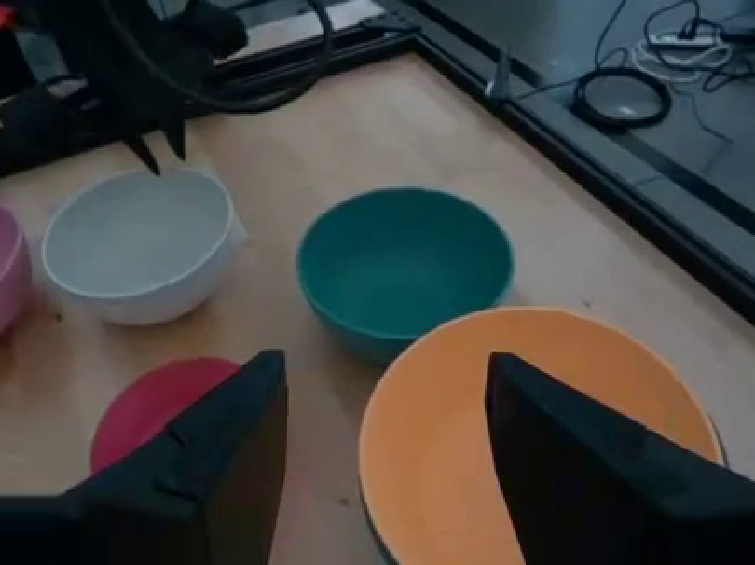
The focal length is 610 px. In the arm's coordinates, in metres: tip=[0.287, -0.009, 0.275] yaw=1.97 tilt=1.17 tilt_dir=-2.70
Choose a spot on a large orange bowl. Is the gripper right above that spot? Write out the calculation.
Large orange bowl: pixel (439, 435)
Going straight down, the gripper lands: below the picture
Error right in the picture ≈ 0.032 m
Error up in the picture ≈ 0.125 m
Picture right, in the arm's axes = (cos(yaw), sin(yaw)) = (cos(1.97), sin(1.97)) = (-0.389, 0.921)
Picture up, in the arm's axes = (-sin(yaw), cos(yaw)) = (-0.921, -0.389)
Move = error right · picture right + error up · picture up = 0.032 · (-0.389, 0.921) + 0.125 · (-0.921, -0.389) = (-0.128, -0.019) m
Goal = tip + move = (0.287, -0.009) + (-0.128, -0.019) = (0.159, -0.028) m
Distance to move = √((-0.128)² + (-0.019)²) = 0.129 m
Lined up (within 0.02 m)? 0.129 ≥ 0.02, so no
